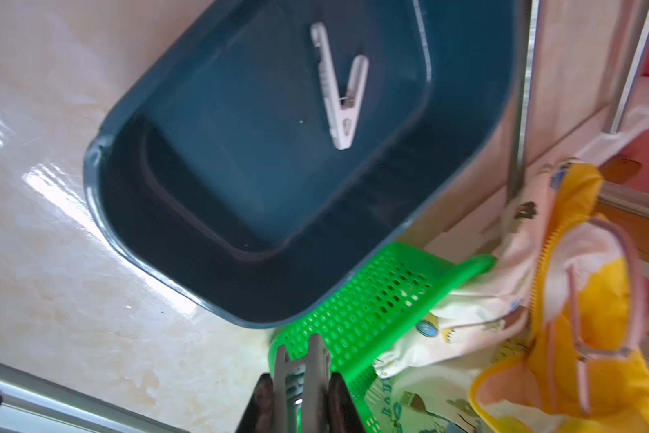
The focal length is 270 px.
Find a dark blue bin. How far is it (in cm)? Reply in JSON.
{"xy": [228, 198], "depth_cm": 20.5}
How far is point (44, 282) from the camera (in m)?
0.183
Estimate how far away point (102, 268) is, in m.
0.194
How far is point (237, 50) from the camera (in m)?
0.165
